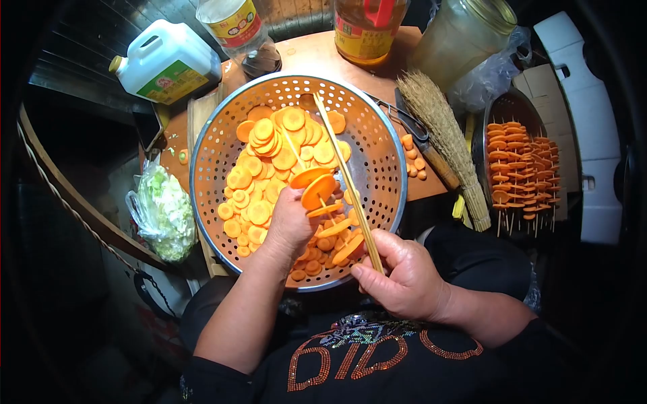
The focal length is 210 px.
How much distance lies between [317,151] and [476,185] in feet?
1.047

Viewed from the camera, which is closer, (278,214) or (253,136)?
(278,214)

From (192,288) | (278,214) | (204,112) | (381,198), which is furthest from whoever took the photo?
(192,288)

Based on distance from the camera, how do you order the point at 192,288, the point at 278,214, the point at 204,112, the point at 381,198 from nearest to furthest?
the point at 278,214 → the point at 381,198 → the point at 204,112 → the point at 192,288

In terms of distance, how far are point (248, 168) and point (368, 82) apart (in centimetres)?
28.4

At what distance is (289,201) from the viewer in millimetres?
250

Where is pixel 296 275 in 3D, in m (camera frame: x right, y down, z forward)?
(-0.049, 0.137, 0.330)

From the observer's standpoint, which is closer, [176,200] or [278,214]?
[278,214]

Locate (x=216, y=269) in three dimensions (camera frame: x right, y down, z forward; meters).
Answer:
(-0.241, 0.166, 0.393)

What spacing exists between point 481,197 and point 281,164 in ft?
1.307

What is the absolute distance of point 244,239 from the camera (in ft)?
1.146

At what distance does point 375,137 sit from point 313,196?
0.156 m

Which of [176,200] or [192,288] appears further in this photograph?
[192,288]

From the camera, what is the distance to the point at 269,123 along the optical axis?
32.9 cm

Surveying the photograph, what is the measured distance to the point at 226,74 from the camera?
366 millimetres

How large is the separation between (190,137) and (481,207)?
0.627 metres

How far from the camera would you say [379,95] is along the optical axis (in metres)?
0.364

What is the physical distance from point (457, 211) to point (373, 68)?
0.340 metres

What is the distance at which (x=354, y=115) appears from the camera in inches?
12.57

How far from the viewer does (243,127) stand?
335 millimetres

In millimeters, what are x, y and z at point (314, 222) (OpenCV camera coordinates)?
(-14, 35, 256)

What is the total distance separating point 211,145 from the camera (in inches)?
12.20

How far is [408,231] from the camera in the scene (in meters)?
0.604
